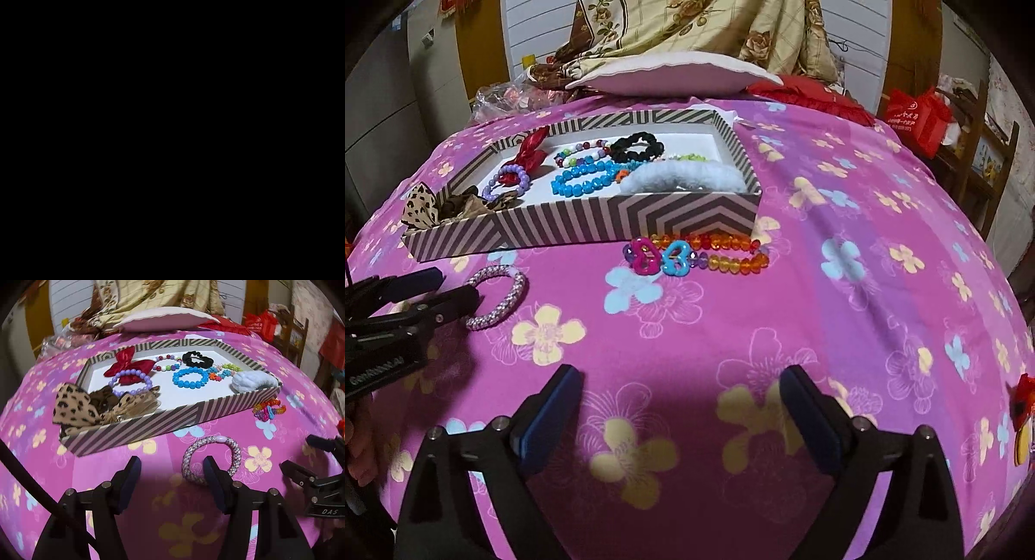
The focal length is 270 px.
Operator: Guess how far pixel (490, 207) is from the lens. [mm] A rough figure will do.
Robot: 192 millimetres
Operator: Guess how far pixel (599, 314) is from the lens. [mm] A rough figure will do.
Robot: 140 millimetres
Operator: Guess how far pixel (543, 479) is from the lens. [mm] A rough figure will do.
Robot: 85 millimetres
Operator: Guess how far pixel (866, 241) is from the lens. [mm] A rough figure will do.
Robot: 180 millimetres
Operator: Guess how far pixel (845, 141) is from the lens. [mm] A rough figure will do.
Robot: 359 millimetres
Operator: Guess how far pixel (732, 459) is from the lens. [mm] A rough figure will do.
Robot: 94 millimetres
